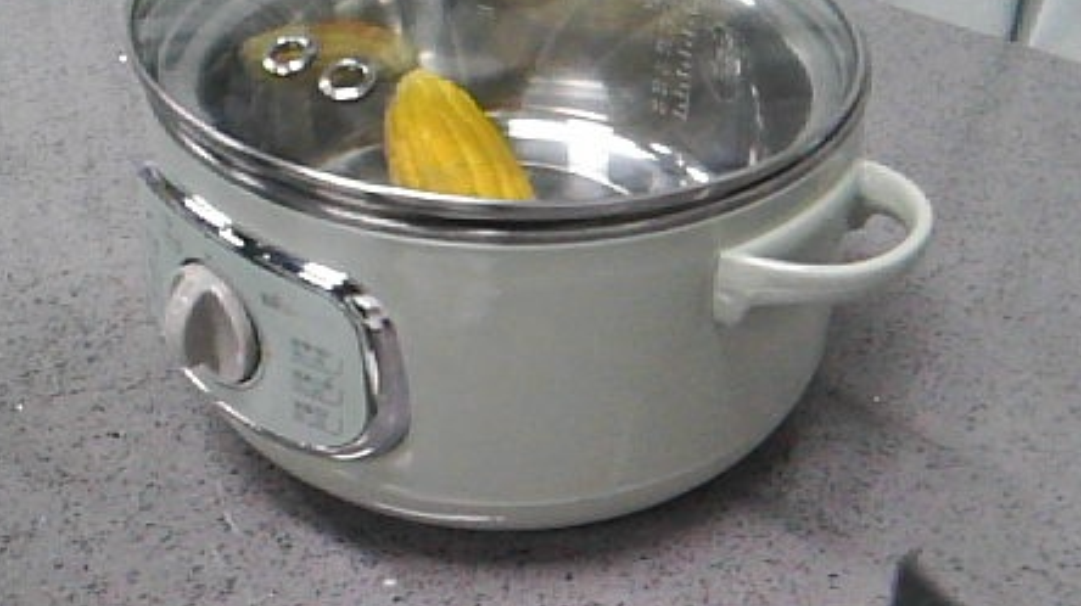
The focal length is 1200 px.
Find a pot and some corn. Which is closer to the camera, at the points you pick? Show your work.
Pot: at (561, 356), depth ≈ 33.9 cm
Corn: at (449, 149), depth ≈ 43.0 cm
Compare the depths: 33.9 < 43.0
Closer to the camera: pot
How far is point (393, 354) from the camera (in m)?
0.34
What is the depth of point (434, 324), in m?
0.33
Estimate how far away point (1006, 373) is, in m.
0.49
